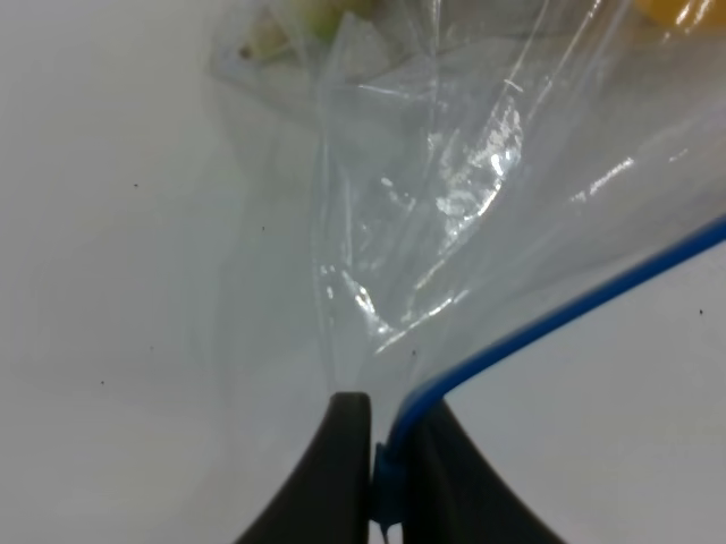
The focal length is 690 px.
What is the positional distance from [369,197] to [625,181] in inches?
3.21

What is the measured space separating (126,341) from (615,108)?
17.3 centimetres

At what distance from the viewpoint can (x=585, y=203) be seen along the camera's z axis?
209mm

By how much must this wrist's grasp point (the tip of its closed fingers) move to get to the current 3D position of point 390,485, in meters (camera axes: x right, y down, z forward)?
(0.000, 0.003, -0.015)

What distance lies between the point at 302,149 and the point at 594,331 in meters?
0.115

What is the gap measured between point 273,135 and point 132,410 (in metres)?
0.103

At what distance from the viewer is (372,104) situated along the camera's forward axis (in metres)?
0.234

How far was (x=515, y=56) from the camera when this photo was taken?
0.721 ft

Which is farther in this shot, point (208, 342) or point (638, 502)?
point (208, 342)

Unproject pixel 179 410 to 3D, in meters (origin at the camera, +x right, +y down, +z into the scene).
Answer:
(-0.061, 0.043, 0.223)

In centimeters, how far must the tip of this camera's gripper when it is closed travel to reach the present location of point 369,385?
10.2

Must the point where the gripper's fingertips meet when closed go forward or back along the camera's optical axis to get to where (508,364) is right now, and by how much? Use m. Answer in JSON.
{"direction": "forward", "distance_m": 0.071}

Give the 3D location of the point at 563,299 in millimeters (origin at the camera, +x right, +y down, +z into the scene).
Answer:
(60, 7, 215)

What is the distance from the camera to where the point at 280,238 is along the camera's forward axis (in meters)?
0.231

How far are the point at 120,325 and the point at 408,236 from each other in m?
0.101

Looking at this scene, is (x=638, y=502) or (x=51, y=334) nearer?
(x=638, y=502)

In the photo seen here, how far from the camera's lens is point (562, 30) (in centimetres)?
21.4

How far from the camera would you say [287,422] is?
21.3cm

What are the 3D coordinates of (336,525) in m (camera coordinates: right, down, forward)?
(-0.004, 0.029, 0.081)

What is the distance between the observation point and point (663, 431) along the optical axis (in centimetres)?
18.1

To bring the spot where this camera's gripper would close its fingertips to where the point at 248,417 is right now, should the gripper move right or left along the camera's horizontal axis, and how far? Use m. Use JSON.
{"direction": "left", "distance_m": 0.041}

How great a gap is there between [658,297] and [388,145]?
0.100 meters

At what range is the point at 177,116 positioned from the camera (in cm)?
22.8

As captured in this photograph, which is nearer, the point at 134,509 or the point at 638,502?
the point at 638,502

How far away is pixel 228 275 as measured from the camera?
0.737ft
